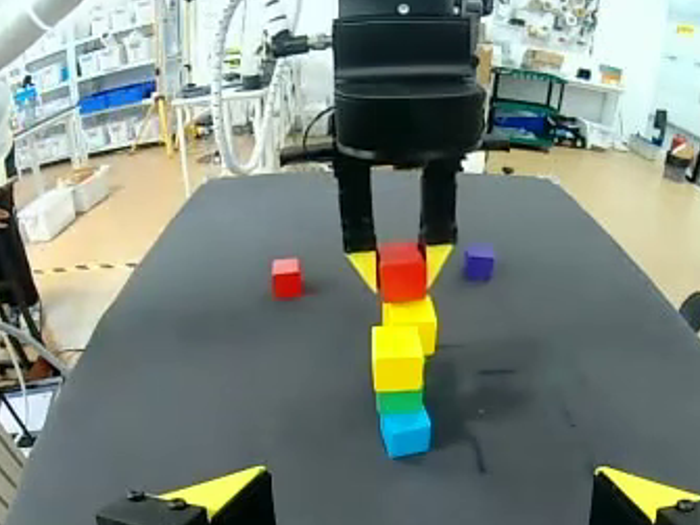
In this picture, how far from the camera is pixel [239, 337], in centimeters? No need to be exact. 42 centimeters
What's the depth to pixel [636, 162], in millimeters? 3776 millimeters
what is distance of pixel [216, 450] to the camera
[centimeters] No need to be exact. 30 centimeters
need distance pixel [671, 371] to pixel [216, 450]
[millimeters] 423 millimeters
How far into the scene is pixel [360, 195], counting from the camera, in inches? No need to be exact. 11 inches
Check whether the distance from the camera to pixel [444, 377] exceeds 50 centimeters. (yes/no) no
